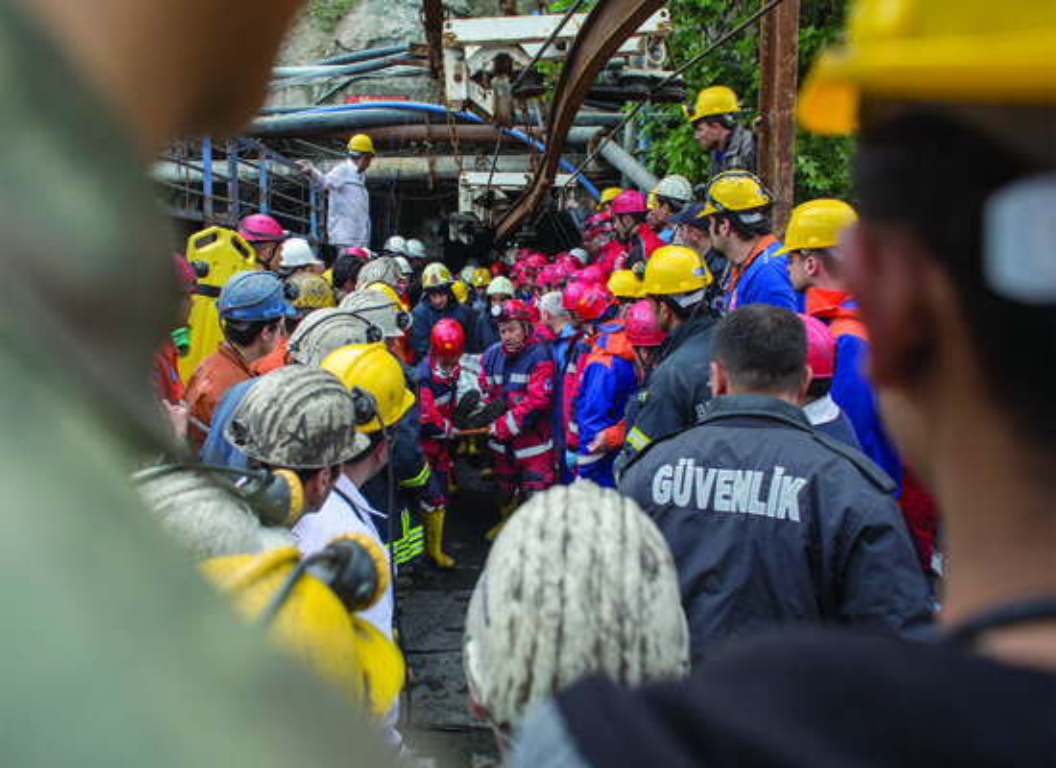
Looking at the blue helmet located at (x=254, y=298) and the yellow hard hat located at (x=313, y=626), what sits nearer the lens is the yellow hard hat.
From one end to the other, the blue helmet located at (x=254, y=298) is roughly 0.254 m.
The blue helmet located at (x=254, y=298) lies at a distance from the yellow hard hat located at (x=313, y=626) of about 2.100 m.
